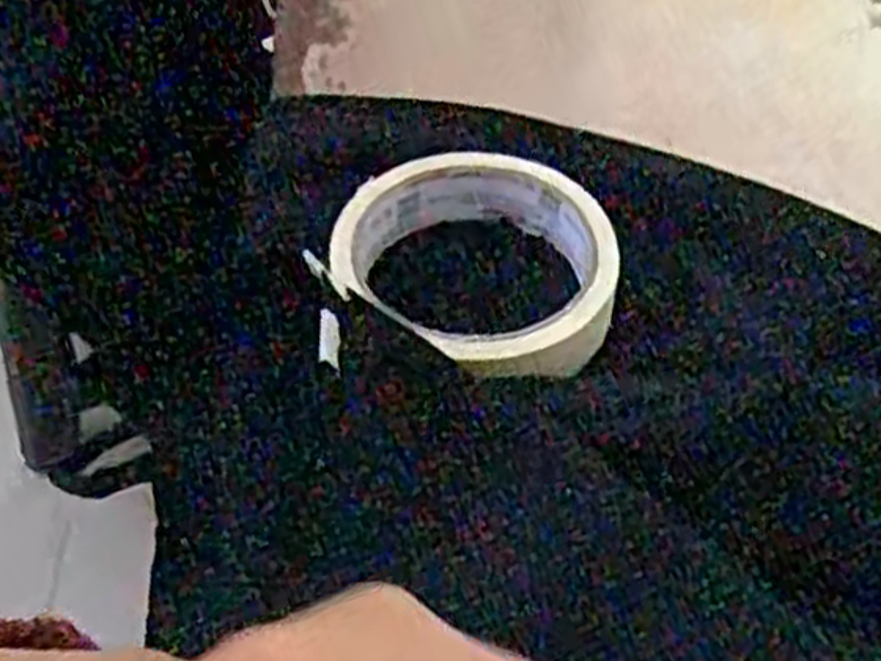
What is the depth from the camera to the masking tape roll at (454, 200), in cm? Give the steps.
Edge pixels: (328, 266), (621, 266)
Actual span across the line of sight ≈ 9.7 cm
Span in the image = 621 - 328 = 293 px
Focal length ≈ 1160 px
Depth = focal length * actual span / span in the image = 1160 * 9.7 / 293 = 38.4 cm
